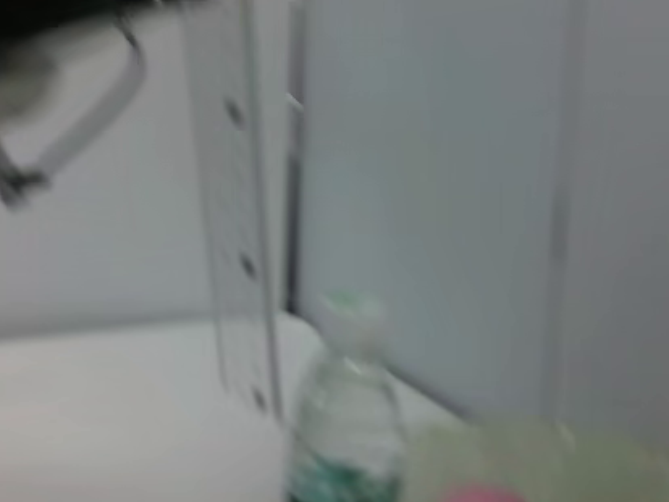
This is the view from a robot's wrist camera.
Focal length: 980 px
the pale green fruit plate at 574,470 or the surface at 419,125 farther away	surface at 419,125
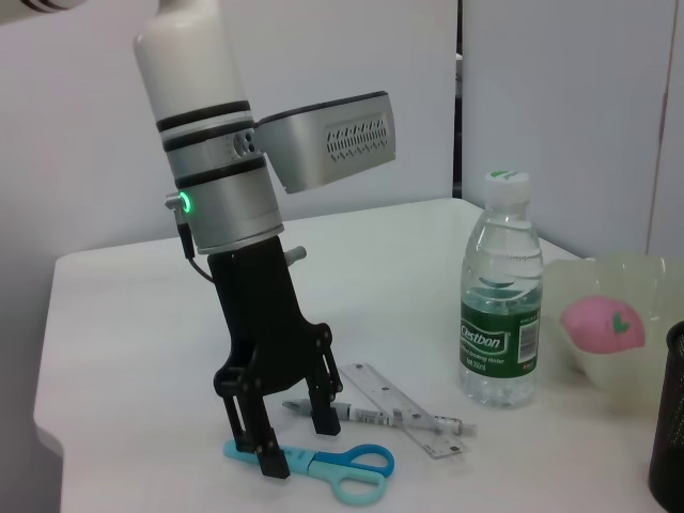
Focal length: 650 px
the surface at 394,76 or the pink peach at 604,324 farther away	surface at 394,76
